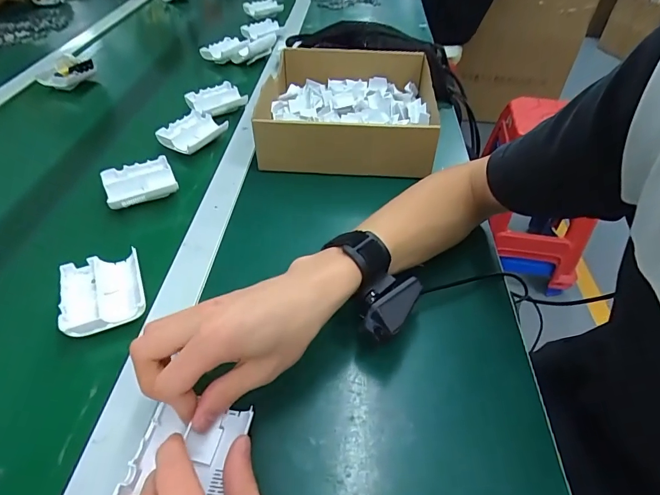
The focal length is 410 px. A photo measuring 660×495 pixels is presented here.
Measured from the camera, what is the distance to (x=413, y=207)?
1.243ft

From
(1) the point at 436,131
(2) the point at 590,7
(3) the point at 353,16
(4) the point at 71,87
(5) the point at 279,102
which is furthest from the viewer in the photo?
(2) the point at 590,7

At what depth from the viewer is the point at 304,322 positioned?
0.291 meters

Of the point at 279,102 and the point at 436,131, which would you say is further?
the point at 279,102

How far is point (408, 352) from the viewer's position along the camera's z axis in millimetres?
348

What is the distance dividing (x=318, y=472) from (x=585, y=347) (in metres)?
0.300

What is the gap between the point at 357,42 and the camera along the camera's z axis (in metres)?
0.670

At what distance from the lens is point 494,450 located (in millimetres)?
300

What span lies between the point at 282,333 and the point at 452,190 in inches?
8.39

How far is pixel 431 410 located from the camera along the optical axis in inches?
12.39

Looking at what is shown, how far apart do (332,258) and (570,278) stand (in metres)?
1.129

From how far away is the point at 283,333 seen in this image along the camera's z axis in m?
0.283

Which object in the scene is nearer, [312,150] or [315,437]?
[315,437]

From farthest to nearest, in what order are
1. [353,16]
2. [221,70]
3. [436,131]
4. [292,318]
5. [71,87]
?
[353,16]
[221,70]
[71,87]
[436,131]
[292,318]

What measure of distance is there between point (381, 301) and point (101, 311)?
24.7cm

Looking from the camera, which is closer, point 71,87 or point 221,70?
point 71,87

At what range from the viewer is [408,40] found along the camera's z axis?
24.79 inches

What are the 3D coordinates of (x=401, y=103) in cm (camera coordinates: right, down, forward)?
(10.4, -21.0, 59.9)

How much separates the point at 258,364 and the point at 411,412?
4.91 inches

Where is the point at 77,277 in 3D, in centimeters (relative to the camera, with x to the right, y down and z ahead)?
(-24.1, 2.9, 39.3)

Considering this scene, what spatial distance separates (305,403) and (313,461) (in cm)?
4.3

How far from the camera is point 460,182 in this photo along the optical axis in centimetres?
39.0

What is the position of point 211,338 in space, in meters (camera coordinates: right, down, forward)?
(-0.076, 0.059, 0.265)
